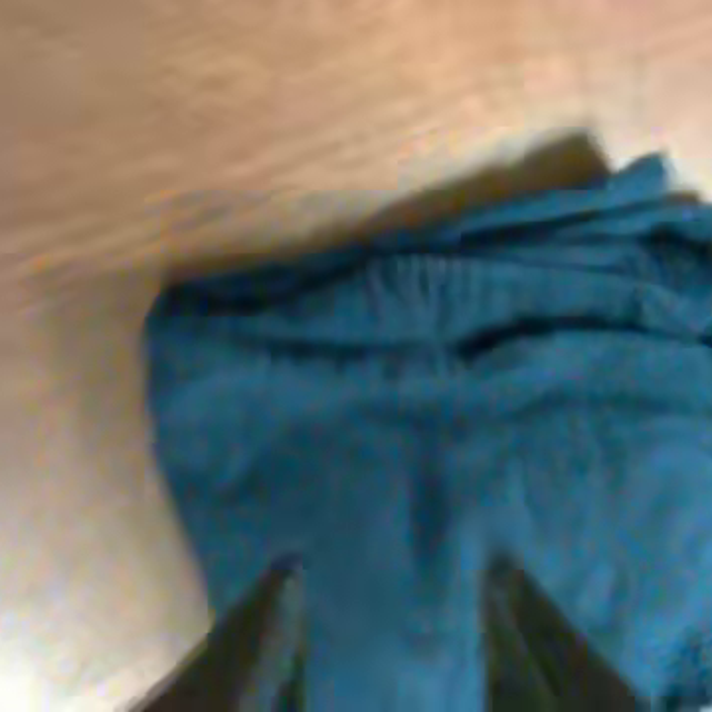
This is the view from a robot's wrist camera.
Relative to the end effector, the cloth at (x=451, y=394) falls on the right.
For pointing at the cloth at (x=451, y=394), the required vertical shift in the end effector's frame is down.
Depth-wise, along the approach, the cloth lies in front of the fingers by 14.4cm.
